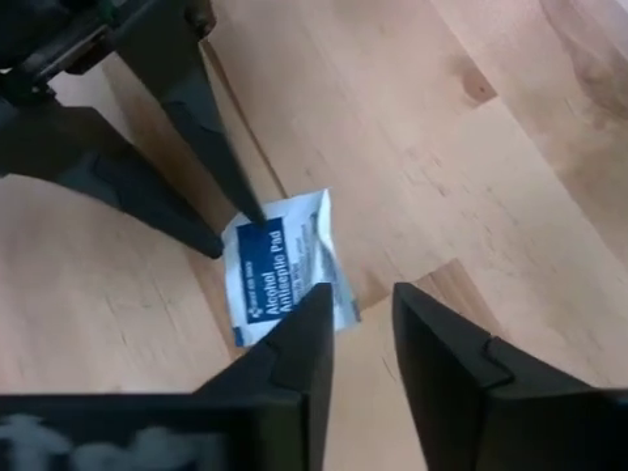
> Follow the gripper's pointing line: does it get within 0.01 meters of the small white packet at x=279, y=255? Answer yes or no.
no
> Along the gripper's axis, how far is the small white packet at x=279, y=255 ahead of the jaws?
0.049 meters
